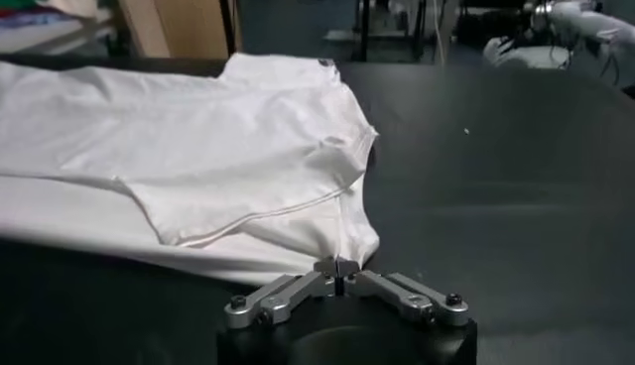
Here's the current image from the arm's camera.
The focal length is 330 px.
In terms of distance to the camera, between point (x=118, y=312) and point (x=403, y=60) the larger belongs to point (x=403, y=60).
Point (x=279, y=249) is at a depth of 26 cm.
Out of point (x=370, y=104) and point (x=21, y=283), closest to the camera is point (x=21, y=283).
In camera coordinates, point (x=334, y=188) has a depth of 30 cm.
In this image, the depth of point (x=210, y=204) is roughly 29 cm.
The distance from point (x=210, y=204) to point (x=21, y=283) is 15 cm.
